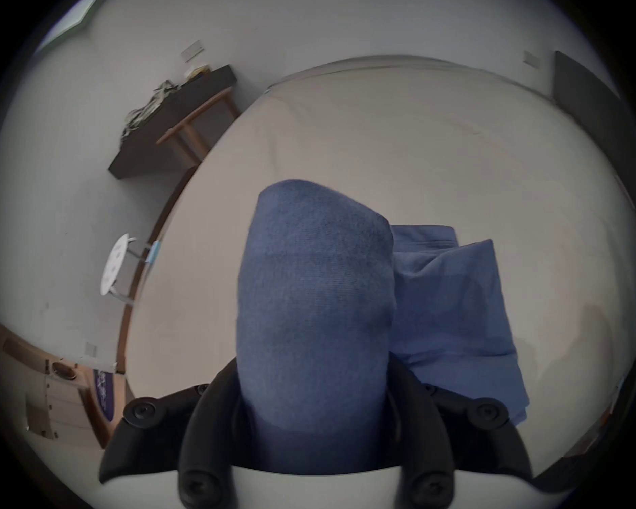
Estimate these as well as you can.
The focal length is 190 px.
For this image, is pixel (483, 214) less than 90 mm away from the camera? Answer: No.
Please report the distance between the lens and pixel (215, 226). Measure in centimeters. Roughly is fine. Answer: 27
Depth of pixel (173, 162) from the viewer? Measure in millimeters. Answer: 1299
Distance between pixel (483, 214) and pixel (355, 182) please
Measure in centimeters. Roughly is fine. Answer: 16
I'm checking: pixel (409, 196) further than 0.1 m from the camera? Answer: Yes.
